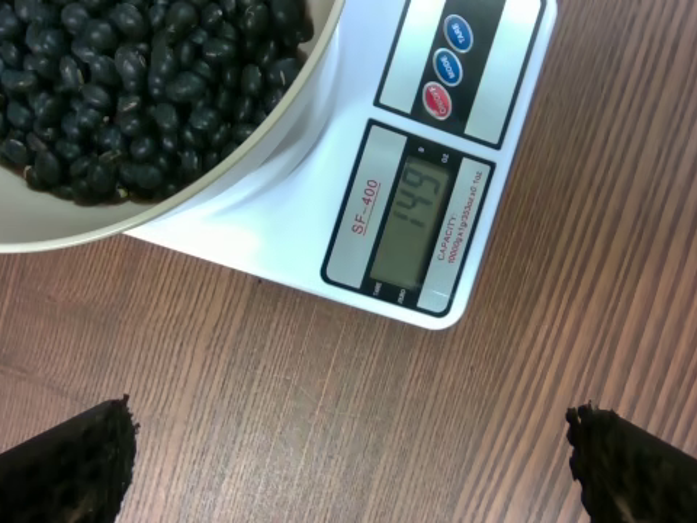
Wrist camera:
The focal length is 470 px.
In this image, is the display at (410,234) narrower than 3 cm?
Yes
